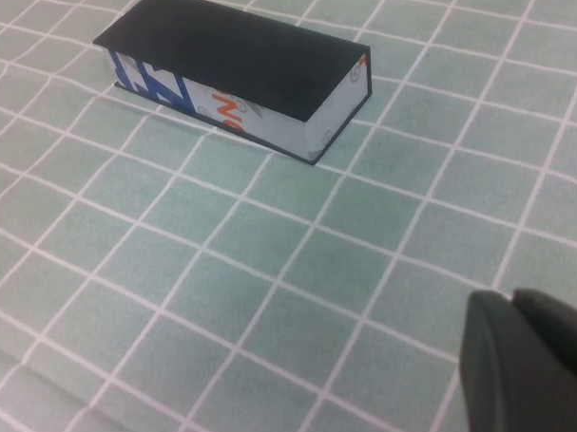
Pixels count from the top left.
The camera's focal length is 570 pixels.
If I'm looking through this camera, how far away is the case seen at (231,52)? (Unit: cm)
Around 36.5 centimetres.
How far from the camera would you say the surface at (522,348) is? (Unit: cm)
It's 9.2 centimetres away.
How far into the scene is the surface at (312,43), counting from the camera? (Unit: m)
About 0.359 metres from the camera.
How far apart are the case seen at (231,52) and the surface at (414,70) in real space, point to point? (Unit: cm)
Roughly 12.1 centimetres in a straight line.
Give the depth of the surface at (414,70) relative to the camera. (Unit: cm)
Around 38.5 centimetres.
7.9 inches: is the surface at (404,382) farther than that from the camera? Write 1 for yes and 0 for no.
1
